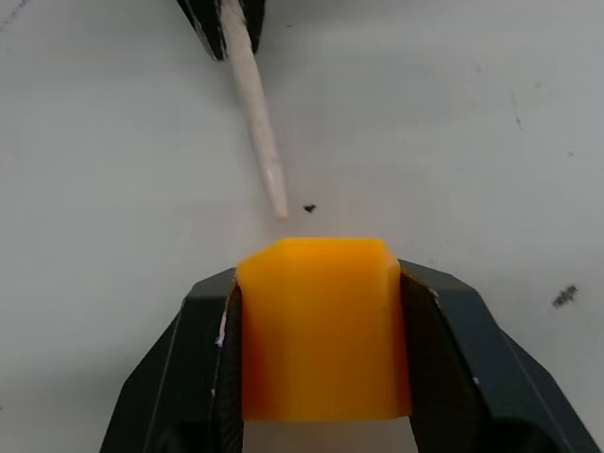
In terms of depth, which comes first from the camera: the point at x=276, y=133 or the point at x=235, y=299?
the point at x=235, y=299
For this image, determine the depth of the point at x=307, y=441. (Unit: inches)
3.4 in
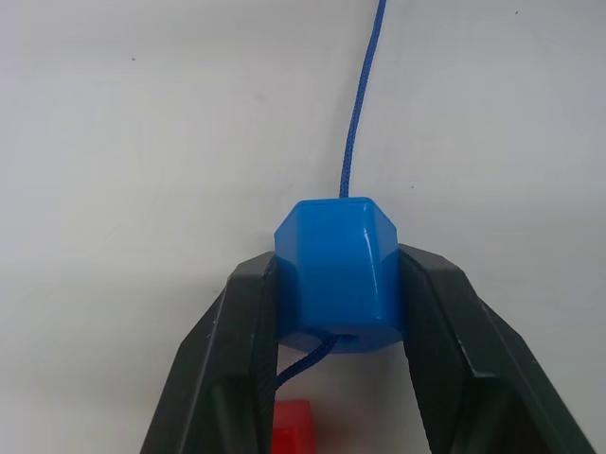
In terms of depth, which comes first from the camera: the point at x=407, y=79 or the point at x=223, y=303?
the point at x=223, y=303
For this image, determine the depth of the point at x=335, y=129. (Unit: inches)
4.7 in
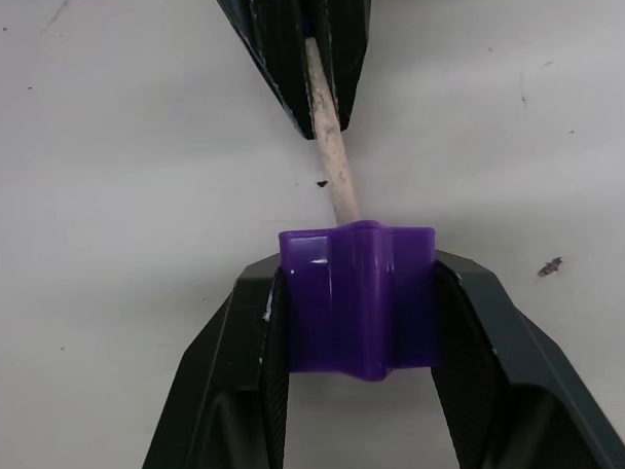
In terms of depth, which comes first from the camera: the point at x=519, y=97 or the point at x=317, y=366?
the point at x=317, y=366
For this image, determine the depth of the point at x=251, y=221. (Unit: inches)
4.0 in
